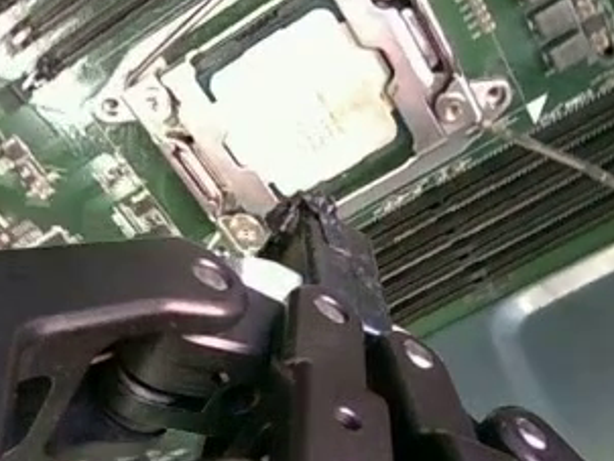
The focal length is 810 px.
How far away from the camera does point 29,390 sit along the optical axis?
9.6 cm

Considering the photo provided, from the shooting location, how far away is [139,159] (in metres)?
0.241

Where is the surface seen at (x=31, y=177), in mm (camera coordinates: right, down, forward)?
(-83, -16, 242)

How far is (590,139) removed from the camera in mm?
245

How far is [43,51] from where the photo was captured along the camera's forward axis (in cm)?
22.3

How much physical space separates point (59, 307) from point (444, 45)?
0.161 m

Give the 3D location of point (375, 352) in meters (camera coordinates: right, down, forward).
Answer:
(0.011, 0.019, 0.128)

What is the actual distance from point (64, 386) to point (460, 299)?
0.614 feet

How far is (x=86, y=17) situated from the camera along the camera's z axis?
0.221 metres

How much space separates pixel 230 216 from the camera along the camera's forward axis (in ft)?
0.805

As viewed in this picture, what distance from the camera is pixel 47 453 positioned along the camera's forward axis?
0.330 ft

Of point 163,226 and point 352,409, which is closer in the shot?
point 352,409

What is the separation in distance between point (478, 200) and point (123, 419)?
166mm

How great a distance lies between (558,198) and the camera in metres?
0.253

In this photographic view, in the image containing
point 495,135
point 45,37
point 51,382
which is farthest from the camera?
point 495,135

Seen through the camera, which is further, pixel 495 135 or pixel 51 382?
pixel 495 135

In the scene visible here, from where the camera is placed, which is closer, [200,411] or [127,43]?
[200,411]

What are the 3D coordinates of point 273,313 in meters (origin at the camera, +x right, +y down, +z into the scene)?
(-0.005, 0.013, 0.125)

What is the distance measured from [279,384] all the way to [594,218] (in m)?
0.182

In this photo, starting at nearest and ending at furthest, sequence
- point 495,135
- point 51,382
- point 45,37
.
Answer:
1. point 51,382
2. point 45,37
3. point 495,135

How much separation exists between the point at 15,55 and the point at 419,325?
0.150 meters

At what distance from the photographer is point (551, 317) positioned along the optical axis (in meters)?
0.255

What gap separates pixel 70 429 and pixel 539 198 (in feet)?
0.603
